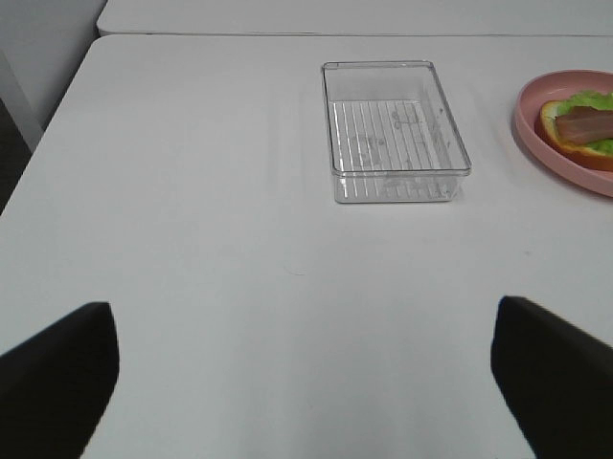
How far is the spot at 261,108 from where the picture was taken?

580mm

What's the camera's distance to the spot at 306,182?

498mm

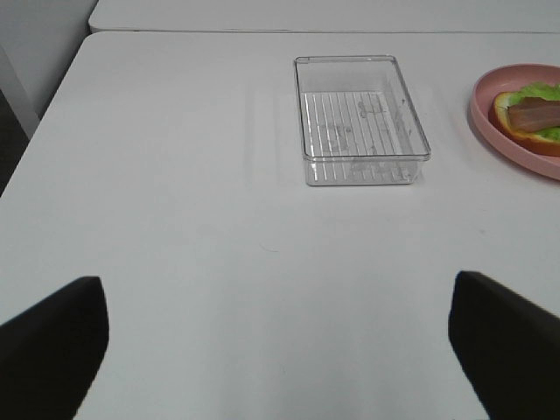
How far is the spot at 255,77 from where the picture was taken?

612mm

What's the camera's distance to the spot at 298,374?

343mm

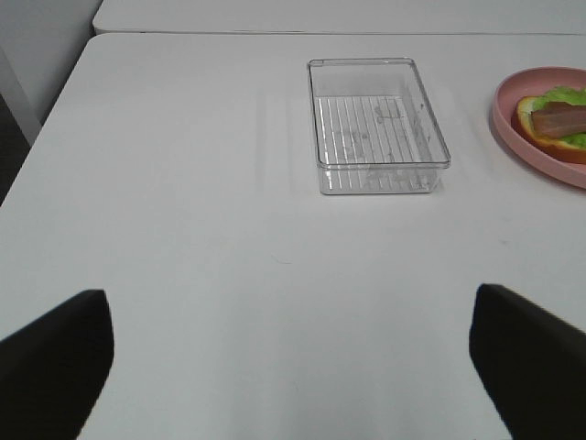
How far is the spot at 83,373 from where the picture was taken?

105mm

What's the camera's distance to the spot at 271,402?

337mm

